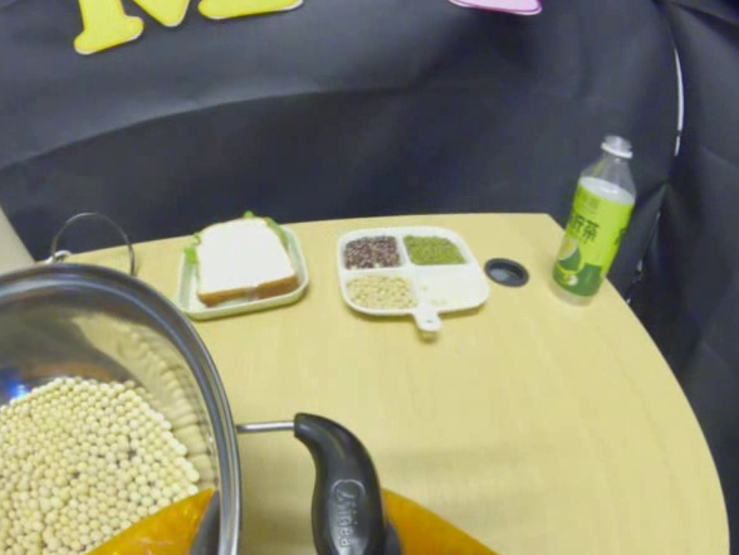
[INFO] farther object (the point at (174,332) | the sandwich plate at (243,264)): The sandwich plate at (243,264)
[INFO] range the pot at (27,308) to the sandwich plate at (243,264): 26.3 centimeters
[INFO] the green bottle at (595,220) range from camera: 36.1 centimeters
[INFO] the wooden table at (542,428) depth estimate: 30.2 centimeters
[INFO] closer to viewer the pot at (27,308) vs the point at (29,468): The point at (29,468)
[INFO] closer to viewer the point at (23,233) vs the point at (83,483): The point at (83,483)
